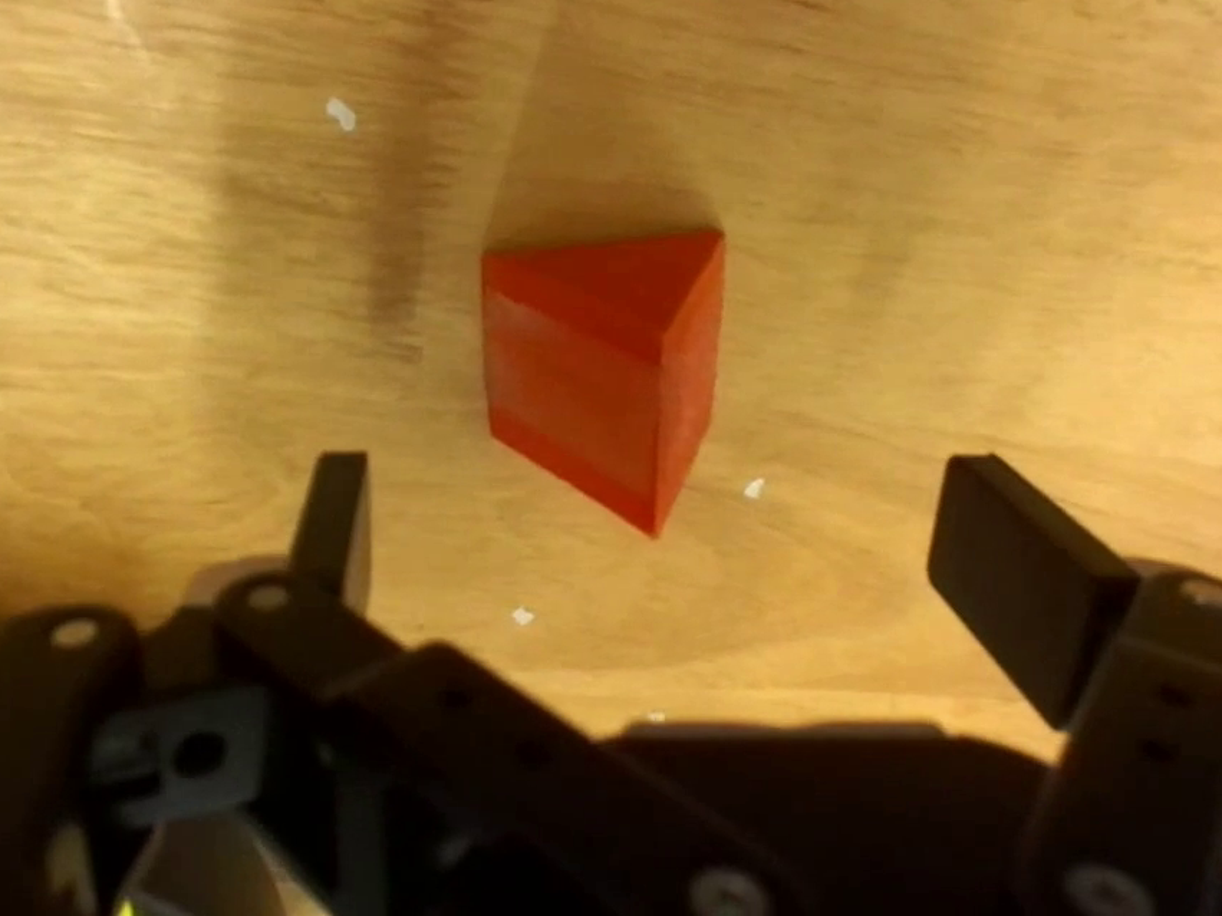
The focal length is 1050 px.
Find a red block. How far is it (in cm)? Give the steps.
Pixel: (600, 310)
Opposite edges: (603, 244), (603, 503)
Span in pixels = 503 - 244 = 259 px
Actual span ~ 4.7 cm
Depth = focal length * actual span / span in pixels = 1050 * 4.7 / 259 = 19.1 cm
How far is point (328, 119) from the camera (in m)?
0.178
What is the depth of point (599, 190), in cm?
19.1
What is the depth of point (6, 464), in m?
0.202
